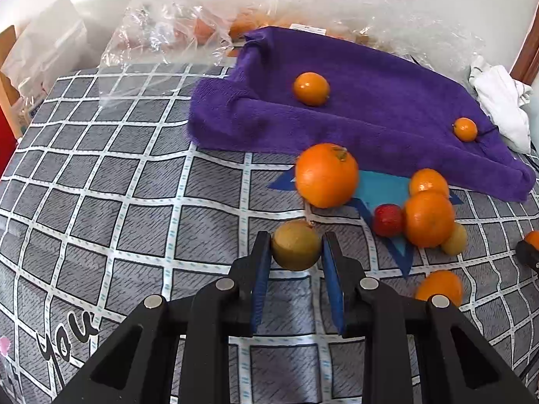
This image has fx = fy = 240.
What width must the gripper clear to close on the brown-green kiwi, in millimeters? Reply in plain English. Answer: The true width of the brown-green kiwi is 24 mm.
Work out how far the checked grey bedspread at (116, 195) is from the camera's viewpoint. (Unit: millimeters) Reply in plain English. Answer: The checked grey bedspread is at a depth of 132 mm.
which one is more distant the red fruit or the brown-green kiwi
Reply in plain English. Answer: Of the red fruit and the brown-green kiwi, the one with the larger depth is the red fruit.
